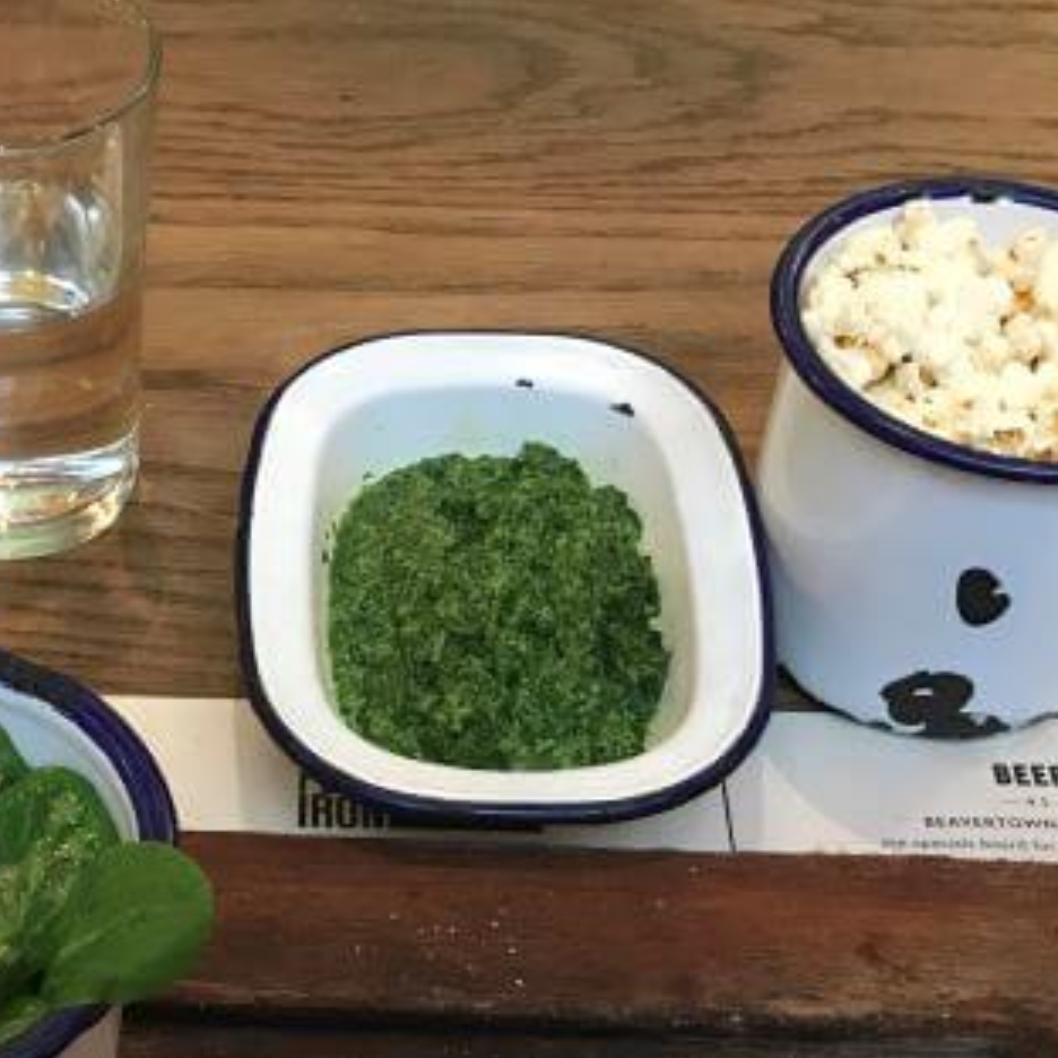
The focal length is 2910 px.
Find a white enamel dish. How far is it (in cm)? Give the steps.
Position in the image: (506, 415)
Edge pixels: (249, 462), (764, 652)
Size in the image = √((764 − 249)² + (652 − 462)²) = 549 px
True size ≈ 9.8 cm
Depth = focal length × true size ÷ size in the image = 2910 × 9.8 ÷ 549 = 51.9 cm
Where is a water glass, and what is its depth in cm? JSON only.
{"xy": [18, 211], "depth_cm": 52.7}
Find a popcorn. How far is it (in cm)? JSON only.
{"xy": [1008, 337], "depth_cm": 49.6}
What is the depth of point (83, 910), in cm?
39.4
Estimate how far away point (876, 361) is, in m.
0.492
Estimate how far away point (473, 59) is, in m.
0.662
